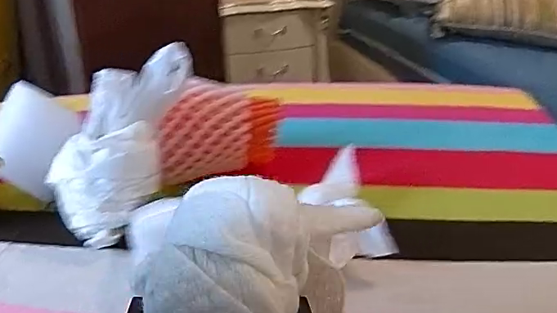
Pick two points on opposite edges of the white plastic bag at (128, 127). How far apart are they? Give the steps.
Actual span ≈ 13.7 cm
Edges: (76, 235), (169, 44)
Span in pixels = √((169 - 76)² + (235 - 44)²) = 212 px
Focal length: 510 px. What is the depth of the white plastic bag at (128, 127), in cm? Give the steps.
Depth = focal length · actual span / span in pixels = 510 · 13.7 / 212 = 33.0 cm
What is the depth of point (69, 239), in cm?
34.2
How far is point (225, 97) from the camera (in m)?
0.35
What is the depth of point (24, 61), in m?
1.85
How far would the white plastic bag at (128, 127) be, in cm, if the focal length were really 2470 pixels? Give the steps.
Depth = focal length · actual span / span in pixels = 2470 · 13.7 / 212 = 159.6 cm
